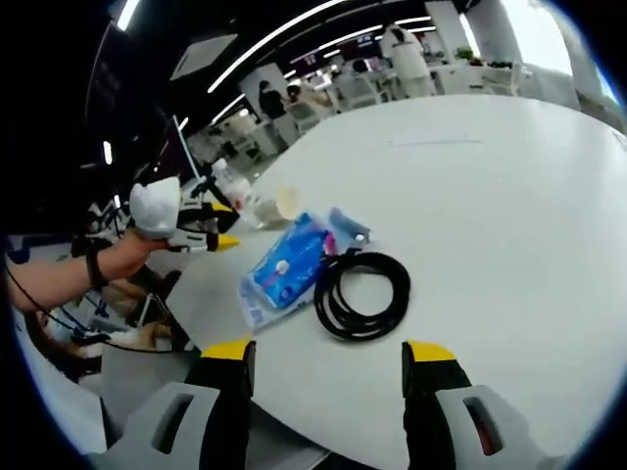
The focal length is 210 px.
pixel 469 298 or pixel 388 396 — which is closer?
pixel 388 396

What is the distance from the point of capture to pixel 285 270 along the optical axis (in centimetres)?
28.7

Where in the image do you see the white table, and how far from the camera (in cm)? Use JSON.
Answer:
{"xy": [490, 196], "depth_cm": 23.3}

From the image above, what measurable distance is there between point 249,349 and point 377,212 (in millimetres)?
279

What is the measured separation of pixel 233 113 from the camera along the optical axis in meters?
3.817

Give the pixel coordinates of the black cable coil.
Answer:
(361, 294)

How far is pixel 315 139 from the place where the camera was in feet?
2.598

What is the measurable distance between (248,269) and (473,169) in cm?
45.7

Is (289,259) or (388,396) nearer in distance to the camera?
(388,396)

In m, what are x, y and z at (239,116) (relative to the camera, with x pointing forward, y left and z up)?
(3.799, 1.920, 2.936)

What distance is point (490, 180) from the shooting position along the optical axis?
0.250m

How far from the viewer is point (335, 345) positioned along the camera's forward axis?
0.207 m

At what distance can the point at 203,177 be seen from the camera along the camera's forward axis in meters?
0.548

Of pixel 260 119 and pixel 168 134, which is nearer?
pixel 168 134

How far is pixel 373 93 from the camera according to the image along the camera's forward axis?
83.69 inches

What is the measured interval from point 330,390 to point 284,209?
33.2 cm

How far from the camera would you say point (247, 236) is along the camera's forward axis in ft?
1.514

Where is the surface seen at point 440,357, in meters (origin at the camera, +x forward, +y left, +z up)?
(0.076, -0.055, -0.054)

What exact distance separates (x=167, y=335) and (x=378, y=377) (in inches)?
31.85
